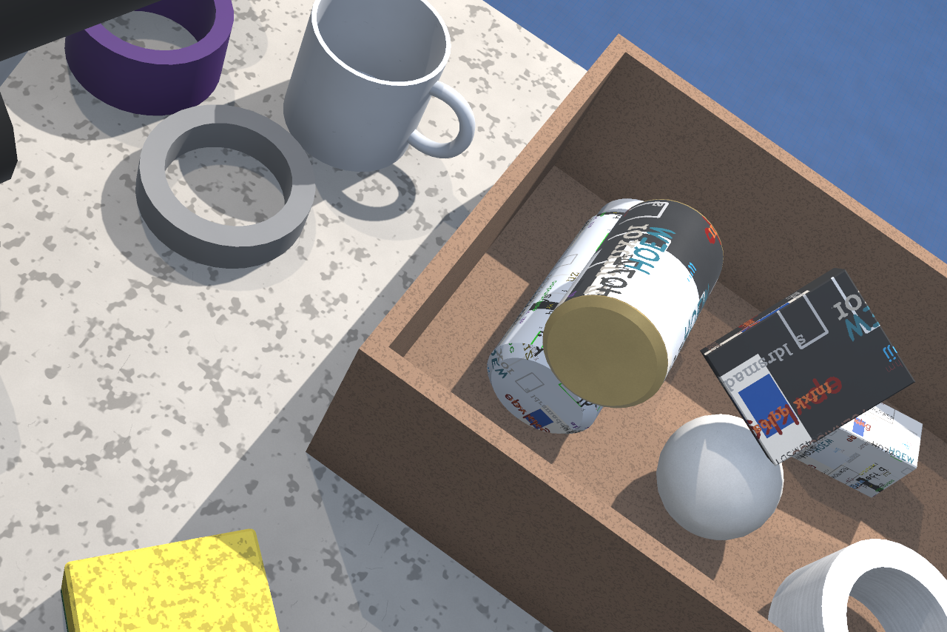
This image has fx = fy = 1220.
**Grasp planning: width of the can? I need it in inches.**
2.5 inches

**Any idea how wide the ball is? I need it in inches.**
2.8 inches

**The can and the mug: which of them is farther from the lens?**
The mug

